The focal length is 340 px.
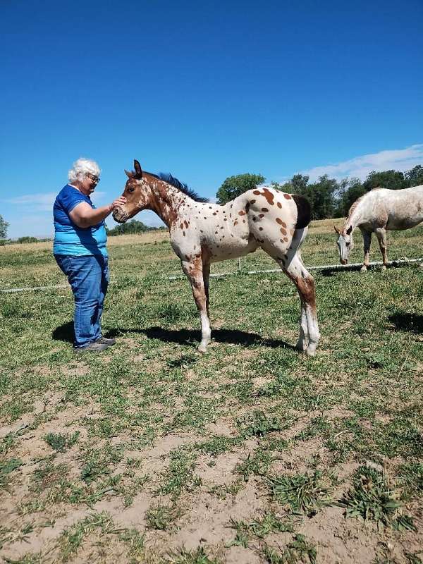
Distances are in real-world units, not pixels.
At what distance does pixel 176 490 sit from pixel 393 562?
1.34m

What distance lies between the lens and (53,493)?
96.7 inches

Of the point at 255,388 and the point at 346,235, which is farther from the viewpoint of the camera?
the point at 346,235

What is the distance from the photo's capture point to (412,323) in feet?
16.6

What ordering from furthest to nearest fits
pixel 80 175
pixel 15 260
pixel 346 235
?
pixel 15 260, pixel 346 235, pixel 80 175

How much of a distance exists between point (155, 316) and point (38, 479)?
448 centimetres

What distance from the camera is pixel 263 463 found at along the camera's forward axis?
2605mm

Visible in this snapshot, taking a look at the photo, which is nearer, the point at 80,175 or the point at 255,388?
the point at 255,388

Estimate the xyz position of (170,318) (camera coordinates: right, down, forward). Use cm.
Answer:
(-80, 72, 677)

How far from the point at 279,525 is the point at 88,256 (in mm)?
4314

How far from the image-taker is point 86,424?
11.0ft

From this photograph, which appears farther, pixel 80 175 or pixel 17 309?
pixel 17 309

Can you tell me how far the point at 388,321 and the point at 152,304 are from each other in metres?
4.86

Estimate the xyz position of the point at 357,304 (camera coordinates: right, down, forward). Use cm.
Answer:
(268, 41, 628)

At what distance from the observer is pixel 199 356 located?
4.80 metres

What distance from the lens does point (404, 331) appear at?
4.92 metres

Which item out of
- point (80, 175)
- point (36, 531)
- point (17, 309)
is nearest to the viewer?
point (36, 531)

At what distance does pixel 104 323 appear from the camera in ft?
22.4

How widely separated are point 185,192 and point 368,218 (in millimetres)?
6764

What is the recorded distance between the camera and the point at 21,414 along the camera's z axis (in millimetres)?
3629

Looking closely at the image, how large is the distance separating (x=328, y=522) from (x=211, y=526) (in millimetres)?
704

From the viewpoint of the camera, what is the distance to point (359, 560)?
182 cm

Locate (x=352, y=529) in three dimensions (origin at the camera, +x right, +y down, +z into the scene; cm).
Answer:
(82, 145, 200)
